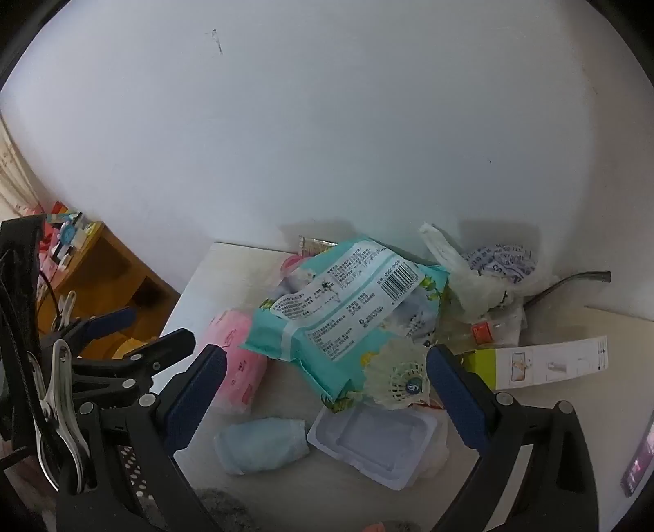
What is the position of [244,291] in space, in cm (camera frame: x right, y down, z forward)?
(-13.6, 2.6, 39.5)

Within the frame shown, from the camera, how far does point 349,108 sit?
0.542 ft

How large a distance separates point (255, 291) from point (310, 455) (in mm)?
255

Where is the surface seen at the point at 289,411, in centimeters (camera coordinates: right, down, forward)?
(-4.9, 16.9, 28.1)

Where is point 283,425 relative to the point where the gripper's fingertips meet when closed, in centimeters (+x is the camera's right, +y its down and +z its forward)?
(-5.6, 14.7, 13.7)

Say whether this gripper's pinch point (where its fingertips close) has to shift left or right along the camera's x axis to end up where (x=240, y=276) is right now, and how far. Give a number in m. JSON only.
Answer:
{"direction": "left", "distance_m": 0.152}

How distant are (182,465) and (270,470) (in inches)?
6.22

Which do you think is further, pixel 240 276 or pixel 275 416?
pixel 240 276

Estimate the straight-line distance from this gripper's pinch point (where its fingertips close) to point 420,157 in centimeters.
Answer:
16.6

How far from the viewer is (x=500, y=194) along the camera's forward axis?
190mm

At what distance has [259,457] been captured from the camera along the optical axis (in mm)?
243

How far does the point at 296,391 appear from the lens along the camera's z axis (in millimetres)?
293

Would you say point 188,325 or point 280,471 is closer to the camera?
point 280,471

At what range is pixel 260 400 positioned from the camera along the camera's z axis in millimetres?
295

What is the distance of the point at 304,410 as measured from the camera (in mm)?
278

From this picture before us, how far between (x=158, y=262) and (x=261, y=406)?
0.634 meters

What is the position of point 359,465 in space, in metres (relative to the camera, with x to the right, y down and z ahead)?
(0.036, 0.219, 0.228)

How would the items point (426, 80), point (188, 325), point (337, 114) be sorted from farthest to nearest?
point (188, 325)
point (337, 114)
point (426, 80)

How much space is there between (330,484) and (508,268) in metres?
0.322

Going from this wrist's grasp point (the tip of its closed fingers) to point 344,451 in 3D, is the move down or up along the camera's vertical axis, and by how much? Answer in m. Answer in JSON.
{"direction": "down", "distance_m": 0.169}

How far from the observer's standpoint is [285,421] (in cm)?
27.0

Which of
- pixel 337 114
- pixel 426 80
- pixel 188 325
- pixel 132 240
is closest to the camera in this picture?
pixel 426 80

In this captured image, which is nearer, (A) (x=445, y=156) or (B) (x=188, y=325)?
(A) (x=445, y=156)

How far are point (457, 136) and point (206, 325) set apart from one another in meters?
0.421

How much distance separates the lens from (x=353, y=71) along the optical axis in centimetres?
13.8

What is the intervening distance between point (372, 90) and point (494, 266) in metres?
0.217

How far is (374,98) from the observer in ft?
0.502
